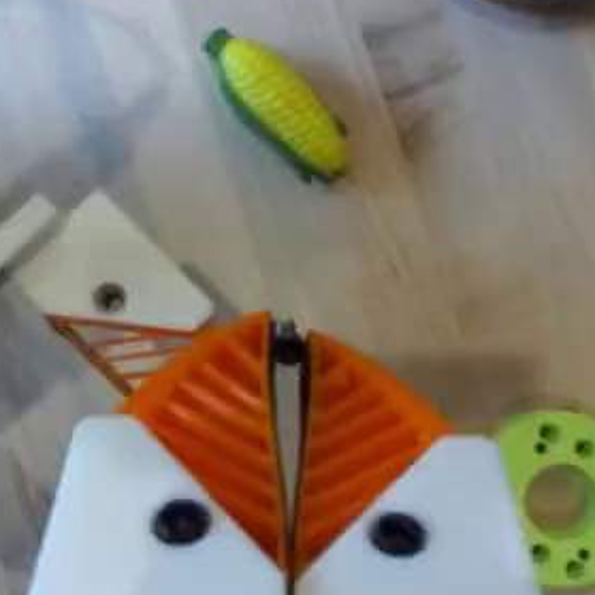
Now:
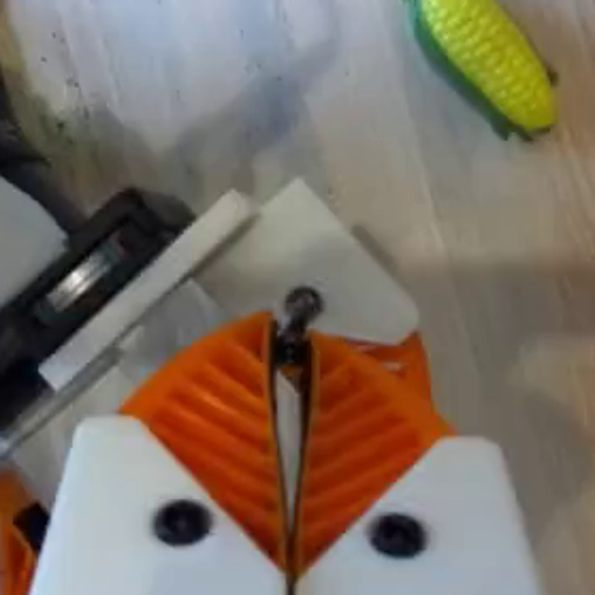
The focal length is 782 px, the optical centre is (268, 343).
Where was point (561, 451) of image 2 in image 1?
hidden
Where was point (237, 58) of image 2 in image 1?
[64, 113]
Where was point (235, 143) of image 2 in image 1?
[64, 190]
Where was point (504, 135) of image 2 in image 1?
[306, 179]
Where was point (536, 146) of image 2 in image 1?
[334, 188]
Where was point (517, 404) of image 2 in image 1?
hidden
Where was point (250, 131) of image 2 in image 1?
[78, 178]
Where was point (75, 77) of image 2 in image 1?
out of view
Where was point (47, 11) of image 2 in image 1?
out of view
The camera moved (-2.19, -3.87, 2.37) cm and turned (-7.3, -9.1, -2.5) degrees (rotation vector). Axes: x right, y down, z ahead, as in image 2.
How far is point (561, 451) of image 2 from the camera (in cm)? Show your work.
In image 1: hidden, so can't triangulate
Depth by eye ~ 38.3 cm
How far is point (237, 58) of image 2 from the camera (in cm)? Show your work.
In image 1: (64, 113)
Lens distortion: small
With the camera's turn undone = (64, 113) rotated by (7.3, 9.1, 2.5) degrees = (199, 2)
Shift in y = 2 - 58 = -56 px
Pixels from centre = 2 - 343 = -341 px
Depth = (focal length * move down - pixels from centre * move ahead) / shift = (782 * (-3.87) - (-341) * 2.37) / (-56) = (-3026.34 - (-808.17)) / (-56) = -2218.17 / (-56) = 39.6 cm
